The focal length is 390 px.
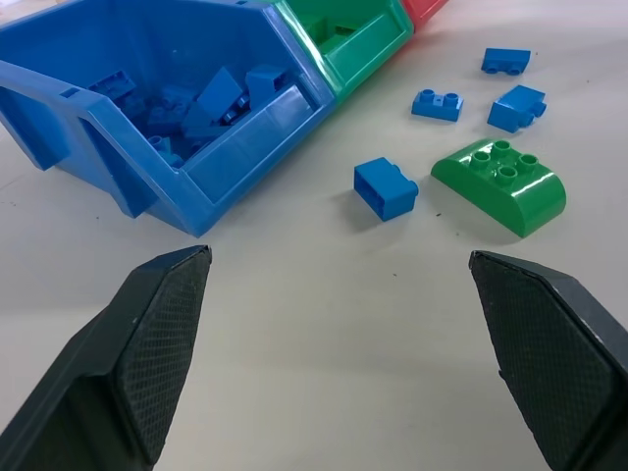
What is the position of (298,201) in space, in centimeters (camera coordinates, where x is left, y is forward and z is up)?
(0.8, 21.2, 2.0)

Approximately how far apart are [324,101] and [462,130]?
0.312 feet

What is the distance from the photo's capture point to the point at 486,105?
0.26 meters

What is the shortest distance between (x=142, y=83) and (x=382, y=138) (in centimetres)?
17.9

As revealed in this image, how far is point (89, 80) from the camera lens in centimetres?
25.2

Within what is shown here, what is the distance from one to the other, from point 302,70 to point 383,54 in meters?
0.08

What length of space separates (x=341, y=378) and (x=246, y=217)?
0.10 meters

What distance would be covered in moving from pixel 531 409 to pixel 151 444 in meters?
0.07

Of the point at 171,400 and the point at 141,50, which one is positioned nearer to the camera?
the point at 171,400

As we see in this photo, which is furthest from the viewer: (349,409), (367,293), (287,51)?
(287,51)

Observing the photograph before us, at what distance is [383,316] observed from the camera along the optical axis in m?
0.16

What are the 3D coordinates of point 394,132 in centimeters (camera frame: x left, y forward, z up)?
(-5.3, 24.9, 6.8)

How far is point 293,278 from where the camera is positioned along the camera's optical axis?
0.581 feet

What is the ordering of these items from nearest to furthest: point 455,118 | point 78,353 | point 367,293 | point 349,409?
point 78,353 < point 349,409 < point 367,293 < point 455,118

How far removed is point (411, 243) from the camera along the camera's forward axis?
18.5 cm

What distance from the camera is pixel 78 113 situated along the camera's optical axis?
6.06 inches

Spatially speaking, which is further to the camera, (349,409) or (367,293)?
(367,293)

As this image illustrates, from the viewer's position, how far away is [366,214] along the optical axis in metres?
0.20

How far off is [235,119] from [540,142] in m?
0.19

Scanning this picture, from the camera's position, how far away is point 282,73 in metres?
0.21

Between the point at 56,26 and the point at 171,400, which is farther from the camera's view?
the point at 56,26

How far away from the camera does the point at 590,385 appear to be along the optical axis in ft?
0.20

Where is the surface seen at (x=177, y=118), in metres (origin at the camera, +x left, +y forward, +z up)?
(0.088, 0.248, 0.077)
